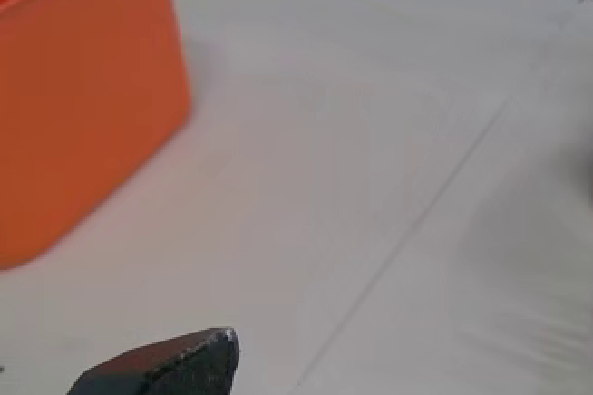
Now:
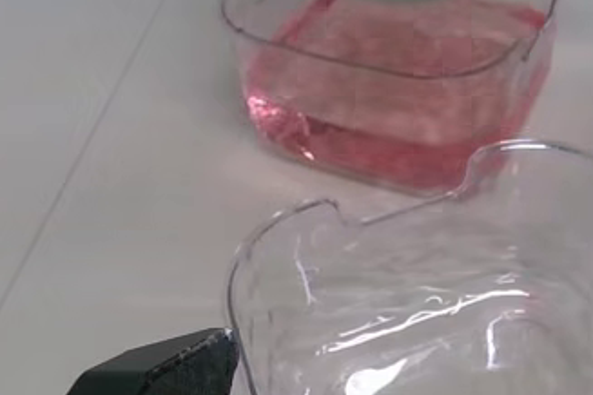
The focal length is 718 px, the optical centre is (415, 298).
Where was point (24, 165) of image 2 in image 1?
[411, 176]
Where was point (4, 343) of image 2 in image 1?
[383, 300]
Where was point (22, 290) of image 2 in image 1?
[400, 267]
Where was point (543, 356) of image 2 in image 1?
out of view
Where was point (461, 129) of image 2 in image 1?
out of view
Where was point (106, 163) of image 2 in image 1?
[472, 190]
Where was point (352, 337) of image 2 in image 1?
out of view
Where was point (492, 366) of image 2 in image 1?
out of view
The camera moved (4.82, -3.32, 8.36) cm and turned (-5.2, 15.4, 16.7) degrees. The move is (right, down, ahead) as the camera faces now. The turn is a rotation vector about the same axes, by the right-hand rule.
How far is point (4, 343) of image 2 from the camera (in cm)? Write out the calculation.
Match in image 1: (383, 300)
Lens distortion: small
Without the rotation = (383, 300) rotated by (5.2, -15.4, -16.7) degrees = (177, 272)
Parallax in x = 177 - 4 = 173 px
Pixels from centre = 177 - 415 = -238 px
Depth = (focal length * move right - pixels from centre * move ahead) / parallax = (718 * 4.82 - (-238) * 8.36) / 173 = (3460.76 - (-1989.68)) / 173 = 5450.44 / 173 = 31.5 cm
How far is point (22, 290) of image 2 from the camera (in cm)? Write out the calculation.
Match in image 1: (400, 267)
Lens distortion: small
Without the rotation = (400, 267) rotated by (5.2, -15.4, -16.7) degrees = (184, 234)
Parallax in x = 184 - 22 = 162 px
Pixels from centre = 184 - 415 = -231 px
Depth = (focal length * move right - pixels from centre * move ahead) / parallax = (718 * 4.82 - (-231) * 8.36) / 162 = (3460.76 - (-1931.16)) / 162 = 5391.92 / 162 = 33.3 cm
